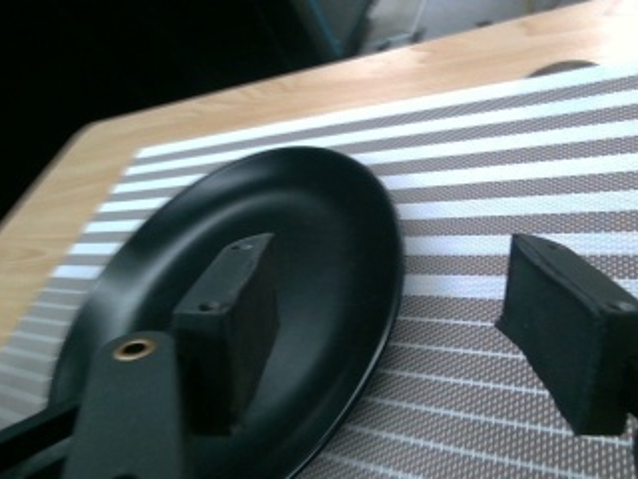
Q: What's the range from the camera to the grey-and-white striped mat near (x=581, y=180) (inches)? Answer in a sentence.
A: In this image, the depth of the grey-and-white striped mat near (x=581, y=180) is roughly 7.7 inches.
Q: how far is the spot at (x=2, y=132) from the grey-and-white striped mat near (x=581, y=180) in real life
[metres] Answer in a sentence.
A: The estimated distance from the spot at (x=2, y=132) to the grey-and-white striped mat near (x=581, y=180) is 1.256 metres.
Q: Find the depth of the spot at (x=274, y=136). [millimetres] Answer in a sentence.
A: From the viewpoint of this photo, the spot at (x=274, y=136) is 350 millimetres away.
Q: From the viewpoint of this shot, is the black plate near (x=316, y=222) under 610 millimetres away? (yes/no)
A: Yes.
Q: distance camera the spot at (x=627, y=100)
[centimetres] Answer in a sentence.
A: The distance between the lens and the spot at (x=627, y=100) is 20.8 centimetres.
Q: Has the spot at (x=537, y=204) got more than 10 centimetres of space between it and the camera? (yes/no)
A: Yes.
